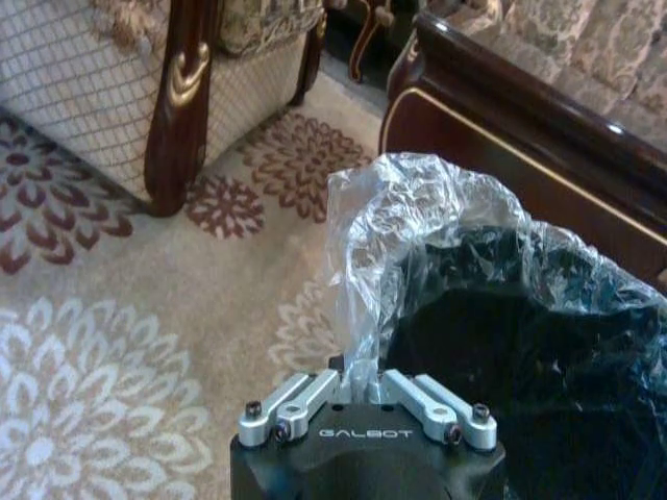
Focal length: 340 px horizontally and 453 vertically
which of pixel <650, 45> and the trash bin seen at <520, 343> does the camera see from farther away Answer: Pixel <650, 45>
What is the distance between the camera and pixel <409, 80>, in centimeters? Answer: 69.6 centimeters
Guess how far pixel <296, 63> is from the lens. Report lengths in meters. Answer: 1.254 meters
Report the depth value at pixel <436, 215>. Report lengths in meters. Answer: 0.200 meters
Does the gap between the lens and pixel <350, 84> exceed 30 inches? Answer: Yes
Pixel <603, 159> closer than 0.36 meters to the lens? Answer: No
